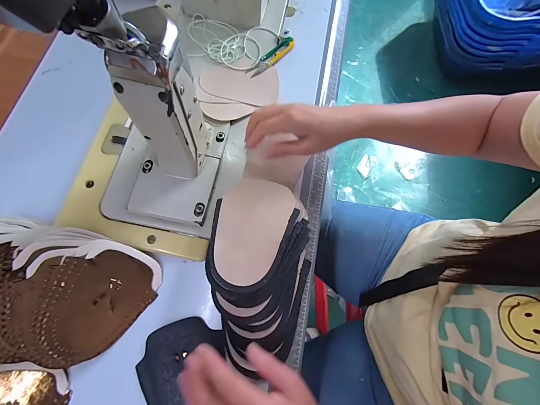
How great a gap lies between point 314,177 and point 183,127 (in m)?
0.20

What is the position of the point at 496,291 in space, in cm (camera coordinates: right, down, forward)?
(18.9, 7.5, 21.0)

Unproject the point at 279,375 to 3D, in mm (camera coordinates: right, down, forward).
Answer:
(9, 166, 242)

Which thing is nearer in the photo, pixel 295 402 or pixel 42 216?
pixel 295 402

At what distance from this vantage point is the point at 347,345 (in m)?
0.45

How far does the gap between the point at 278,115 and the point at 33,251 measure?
12.37 inches

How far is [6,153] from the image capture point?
0.40 metres

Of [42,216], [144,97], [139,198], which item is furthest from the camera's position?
[42,216]

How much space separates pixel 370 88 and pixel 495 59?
501mm

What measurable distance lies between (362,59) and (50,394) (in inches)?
65.14

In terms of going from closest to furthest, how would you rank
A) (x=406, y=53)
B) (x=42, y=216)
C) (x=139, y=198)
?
(x=139, y=198) → (x=42, y=216) → (x=406, y=53)

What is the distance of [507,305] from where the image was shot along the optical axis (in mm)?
199

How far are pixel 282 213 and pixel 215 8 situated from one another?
1.199 ft

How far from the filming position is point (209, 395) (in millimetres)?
220

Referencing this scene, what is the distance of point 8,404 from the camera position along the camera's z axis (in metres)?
0.27

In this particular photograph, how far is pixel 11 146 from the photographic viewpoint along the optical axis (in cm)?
40.0

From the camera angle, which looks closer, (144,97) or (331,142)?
(144,97)

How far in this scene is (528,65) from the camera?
1072mm

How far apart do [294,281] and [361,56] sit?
147.0 cm

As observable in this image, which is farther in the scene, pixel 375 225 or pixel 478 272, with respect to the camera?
pixel 375 225

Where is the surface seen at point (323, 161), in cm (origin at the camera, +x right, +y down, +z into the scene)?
(8.1, -6.2, 38.2)

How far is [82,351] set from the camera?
0.28 metres

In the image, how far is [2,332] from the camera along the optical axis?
0.26 m
